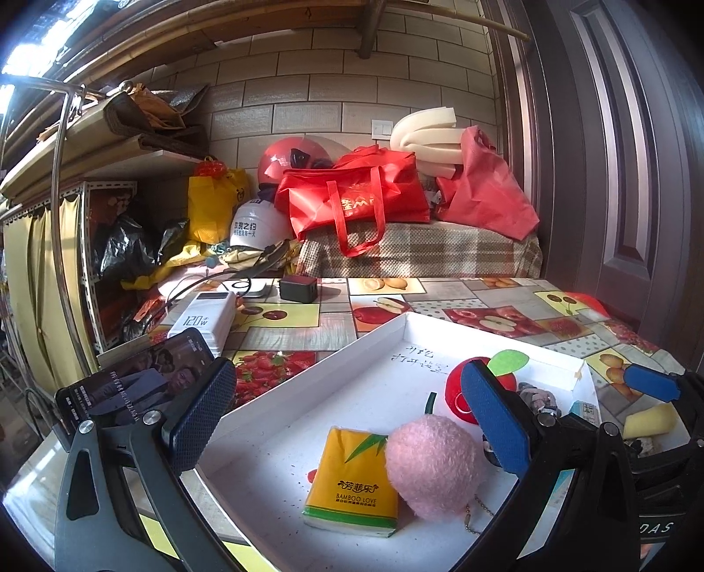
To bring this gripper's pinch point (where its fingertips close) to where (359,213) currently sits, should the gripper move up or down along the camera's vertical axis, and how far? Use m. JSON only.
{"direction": "up", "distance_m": 0.222}

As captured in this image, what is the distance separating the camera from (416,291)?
54.2 cm

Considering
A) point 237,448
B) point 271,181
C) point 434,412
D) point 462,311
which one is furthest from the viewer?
point 271,181

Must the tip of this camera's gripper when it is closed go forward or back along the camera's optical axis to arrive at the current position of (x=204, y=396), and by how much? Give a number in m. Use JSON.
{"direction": "back", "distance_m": 0.053}

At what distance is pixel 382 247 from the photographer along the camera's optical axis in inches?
27.90

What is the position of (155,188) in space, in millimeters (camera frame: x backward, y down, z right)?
(-838, -400, -774)

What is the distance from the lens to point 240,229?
2.507 feet

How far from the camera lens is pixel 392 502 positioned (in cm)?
11.4

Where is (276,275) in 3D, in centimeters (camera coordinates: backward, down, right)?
(-75.3, -3.6, -20.5)

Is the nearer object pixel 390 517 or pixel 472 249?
pixel 390 517

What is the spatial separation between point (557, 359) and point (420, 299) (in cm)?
29.7

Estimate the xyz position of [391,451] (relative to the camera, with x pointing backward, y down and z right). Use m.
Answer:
(-0.126, 0.088, 0.024)

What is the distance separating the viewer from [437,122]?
65.9 cm

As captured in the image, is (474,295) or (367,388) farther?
(474,295)

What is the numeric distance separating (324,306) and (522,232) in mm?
586

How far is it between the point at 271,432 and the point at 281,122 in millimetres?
1054

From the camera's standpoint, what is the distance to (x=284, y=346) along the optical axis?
0.33 metres

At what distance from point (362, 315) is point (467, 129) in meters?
0.62

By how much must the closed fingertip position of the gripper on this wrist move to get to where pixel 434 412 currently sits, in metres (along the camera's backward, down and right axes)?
(-0.088, 0.078, 0.079)

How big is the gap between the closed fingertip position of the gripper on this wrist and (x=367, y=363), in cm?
16.2

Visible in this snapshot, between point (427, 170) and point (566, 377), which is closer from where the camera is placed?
point (566, 377)

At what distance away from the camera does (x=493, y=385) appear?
0.08 metres

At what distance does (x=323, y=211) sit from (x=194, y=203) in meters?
0.42

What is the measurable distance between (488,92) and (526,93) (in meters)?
0.29

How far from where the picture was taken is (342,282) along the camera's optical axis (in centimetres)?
57.6

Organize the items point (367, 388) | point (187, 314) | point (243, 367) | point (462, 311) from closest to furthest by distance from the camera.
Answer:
1. point (367, 388)
2. point (243, 367)
3. point (187, 314)
4. point (462, 311)

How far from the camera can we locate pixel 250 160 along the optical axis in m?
0.93
